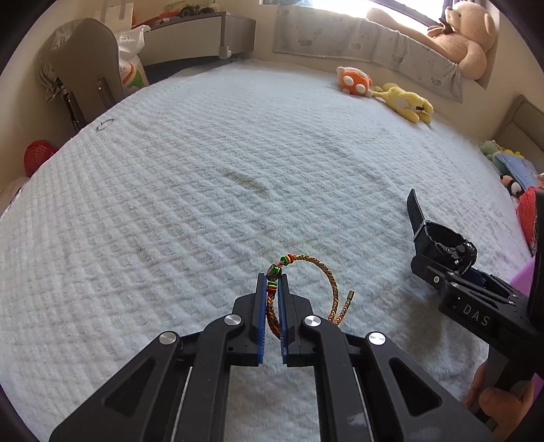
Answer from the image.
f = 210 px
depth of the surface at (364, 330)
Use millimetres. 137 mm.
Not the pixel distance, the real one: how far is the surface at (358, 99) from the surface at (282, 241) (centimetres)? 61 cm.
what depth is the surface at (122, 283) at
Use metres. 0.14 m.
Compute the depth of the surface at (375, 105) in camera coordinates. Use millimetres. 537 mm.
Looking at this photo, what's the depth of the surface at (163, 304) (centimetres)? 14 cm.
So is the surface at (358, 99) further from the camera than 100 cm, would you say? No.
